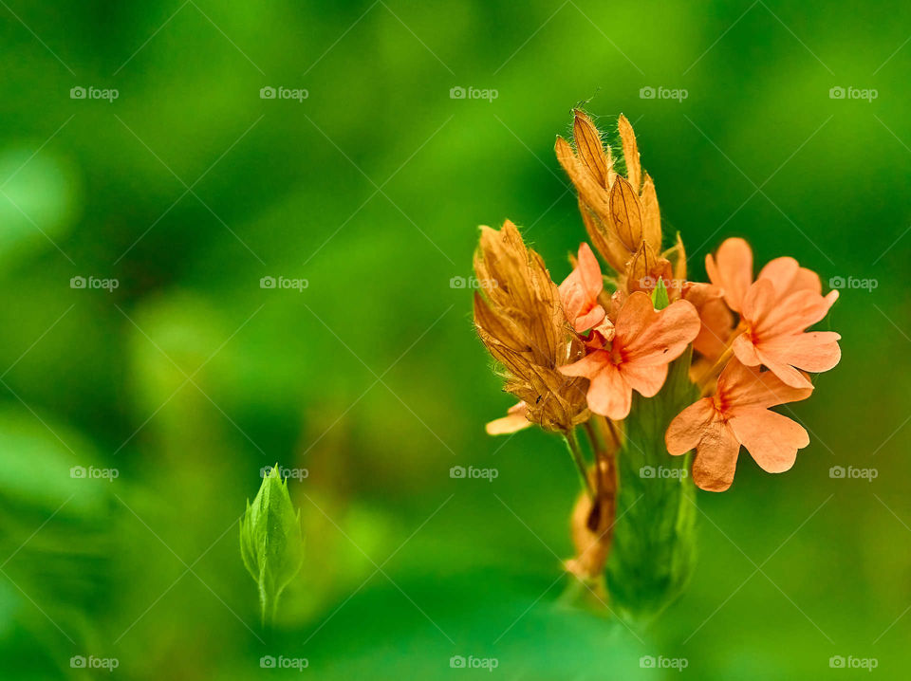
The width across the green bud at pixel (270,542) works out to 1.3cm.
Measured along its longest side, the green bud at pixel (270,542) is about 3.2cm.
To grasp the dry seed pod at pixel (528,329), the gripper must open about 1.6cm.
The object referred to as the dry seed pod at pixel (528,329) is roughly 4.2cm long.
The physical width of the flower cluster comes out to 7.3cm.
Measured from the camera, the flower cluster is 19.5cm away.
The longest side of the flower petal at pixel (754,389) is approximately 1.9cm.
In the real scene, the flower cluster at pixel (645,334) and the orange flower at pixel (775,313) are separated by 3.1cm, point to point.
